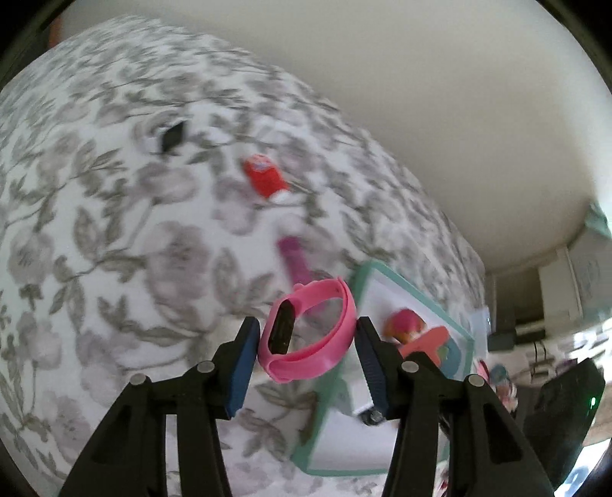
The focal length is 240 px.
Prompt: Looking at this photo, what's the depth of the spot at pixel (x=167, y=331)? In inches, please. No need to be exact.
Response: 6 inches

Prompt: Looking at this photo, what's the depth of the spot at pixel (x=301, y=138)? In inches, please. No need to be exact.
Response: 11 inches

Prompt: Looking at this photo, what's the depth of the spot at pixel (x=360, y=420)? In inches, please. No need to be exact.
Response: 8 inches

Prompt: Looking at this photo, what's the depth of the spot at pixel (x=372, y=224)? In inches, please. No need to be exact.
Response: 12 inches

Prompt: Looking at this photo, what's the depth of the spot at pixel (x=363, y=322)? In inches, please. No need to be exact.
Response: 4 inches

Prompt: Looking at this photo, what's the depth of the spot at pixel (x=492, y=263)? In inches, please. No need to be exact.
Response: 21 inches

